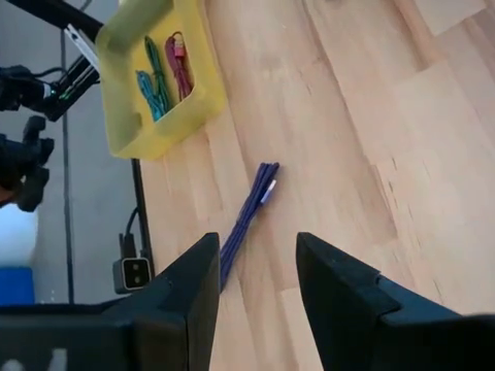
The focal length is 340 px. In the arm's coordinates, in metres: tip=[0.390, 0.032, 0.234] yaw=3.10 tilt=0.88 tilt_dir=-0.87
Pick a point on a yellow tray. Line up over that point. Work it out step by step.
Yellow tray: at (140, 138)
Spot straight below the gripper: (417, 262)
Gap right in the image ≈ -0.310 m
Gap up in the image ≈ 0.171 m
Image right, in the arm's axes = (cos(yaw), sin(yaw)) = (cos(3.10), sin(3.10)) = (-0.999, 0.042)
Image up, in the arm's axes = (-sin(yaw), cos(yaw)) = (-0.042, -0.999)
Move = gap right × image right + gap up × image up = -0.310 × (-0.999, 0.042) + 0.171 × (-0.042, -0.999) = (0.303, -0.184) m
Goal = tip + move = (0.390, 0.032) + (0.303, -0.184) = (0.693, -0.152) m
Length of the move = √(0.303² + (-0.184)²) = 0.354 m
Lined up before moving (within 0.02 m)? 0.354 ≥ 0.02, so no
